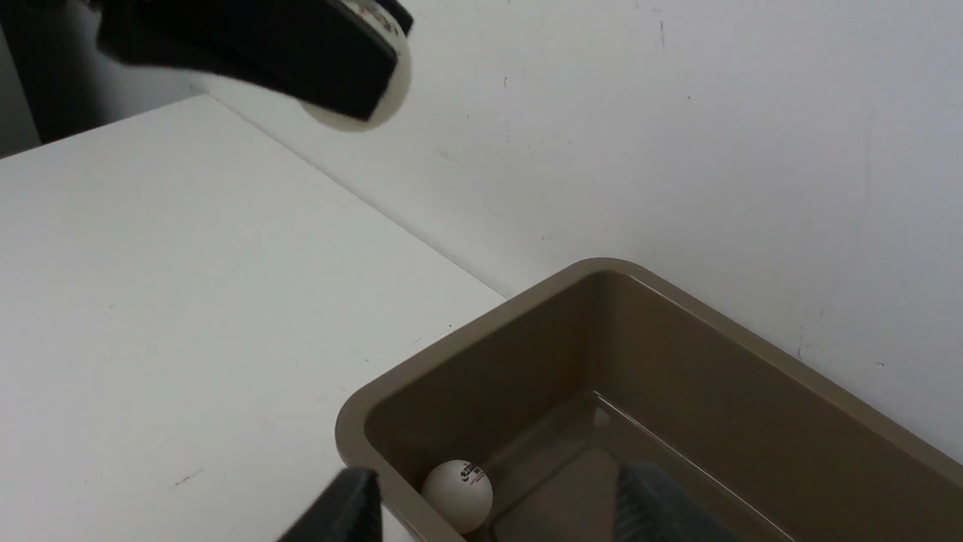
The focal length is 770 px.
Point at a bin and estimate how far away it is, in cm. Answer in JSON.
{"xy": [512, 332], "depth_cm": 45.3}
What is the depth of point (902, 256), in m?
0.374
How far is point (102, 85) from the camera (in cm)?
96.5
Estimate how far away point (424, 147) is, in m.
0.587
